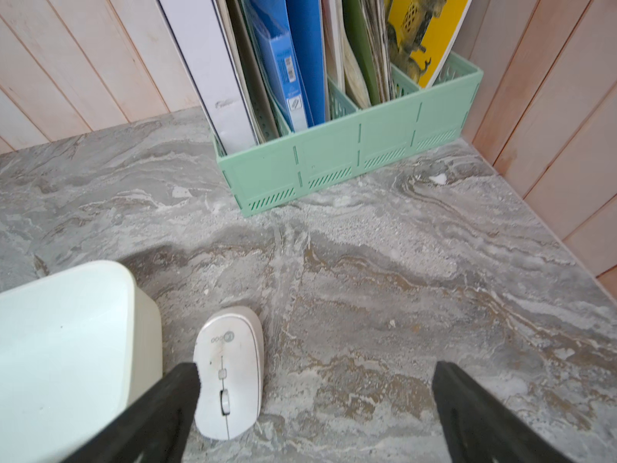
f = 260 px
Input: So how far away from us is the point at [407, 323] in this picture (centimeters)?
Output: Around 24.7 centimeters
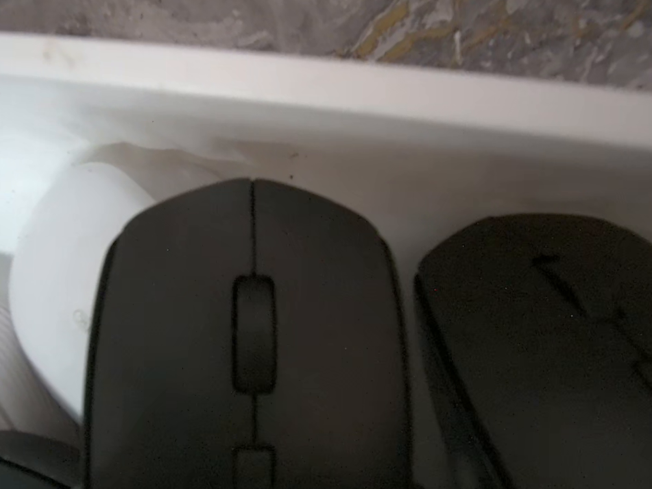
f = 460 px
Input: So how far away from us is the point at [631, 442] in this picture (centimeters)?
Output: Around 7.8 centimeters
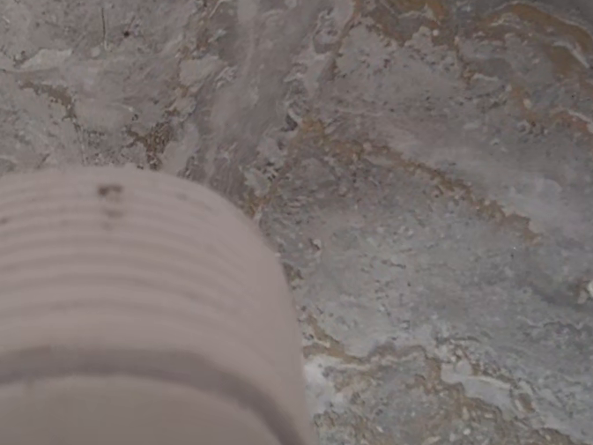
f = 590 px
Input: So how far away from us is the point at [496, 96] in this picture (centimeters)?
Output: Around 19.6 centimeters
